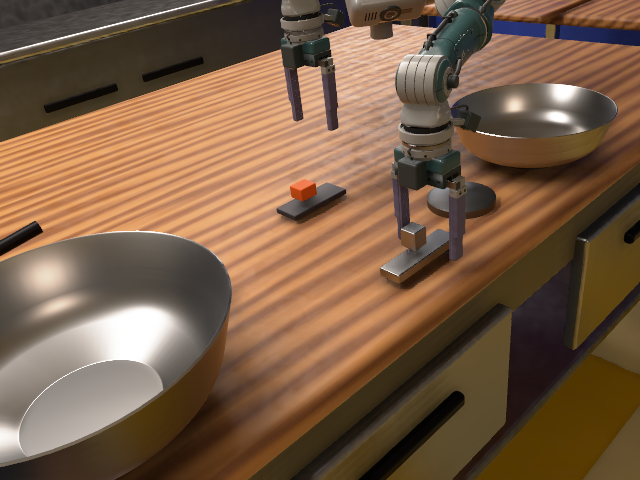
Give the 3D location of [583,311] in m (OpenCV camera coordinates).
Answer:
(0.506, 0.137, 1.159)

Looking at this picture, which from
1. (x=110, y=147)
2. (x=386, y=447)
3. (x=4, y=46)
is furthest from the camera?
(x=4, y=46)

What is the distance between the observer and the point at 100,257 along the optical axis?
2.520ft

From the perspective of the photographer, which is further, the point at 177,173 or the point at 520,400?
the point at 520,400

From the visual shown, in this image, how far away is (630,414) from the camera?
169.0 cm

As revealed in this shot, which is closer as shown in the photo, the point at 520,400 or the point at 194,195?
the point at 194,195

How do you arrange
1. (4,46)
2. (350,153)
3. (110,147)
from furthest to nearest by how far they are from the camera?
1. (4,46)
2. (110,147)
3. (350,153)

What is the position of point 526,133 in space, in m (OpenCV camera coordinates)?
(0.401, -0.207, 1.171)

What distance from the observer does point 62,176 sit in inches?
51.07

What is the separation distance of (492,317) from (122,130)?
104.3 centimetres

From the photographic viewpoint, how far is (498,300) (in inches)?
37.30

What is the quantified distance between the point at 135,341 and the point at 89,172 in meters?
0.67

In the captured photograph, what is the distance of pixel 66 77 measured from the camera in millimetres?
2745

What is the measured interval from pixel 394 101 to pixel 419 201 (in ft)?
1.72

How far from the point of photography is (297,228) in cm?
98.2

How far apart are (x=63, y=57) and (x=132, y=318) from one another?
2.34m

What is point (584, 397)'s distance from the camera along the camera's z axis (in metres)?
1.76

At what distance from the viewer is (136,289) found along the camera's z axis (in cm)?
77.4

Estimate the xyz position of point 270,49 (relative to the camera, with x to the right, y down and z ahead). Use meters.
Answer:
(-0.284, -1.095, 3.465)

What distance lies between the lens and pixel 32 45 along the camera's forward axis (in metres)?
2.54

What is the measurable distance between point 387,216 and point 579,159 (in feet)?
1.25

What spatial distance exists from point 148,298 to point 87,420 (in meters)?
0.17
